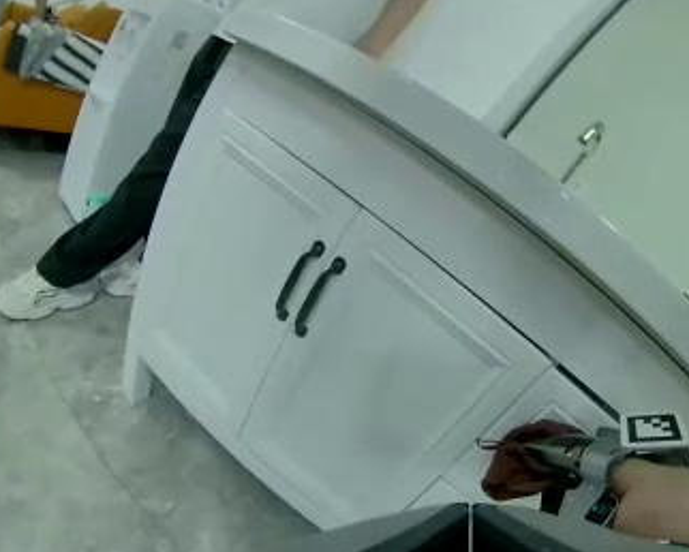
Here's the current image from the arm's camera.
closest to lens, pixel <516, 170> or the cabinet located at <351, 345> - pixel <516, 170>
camera-to-cloth located at <525, 461> distance - 0.287 m
pixel <578, 129> camera depth - 0.770 m
Euclidean distance pixel <529, 253> to the cabinet located at <351, 345> - 0.242 m
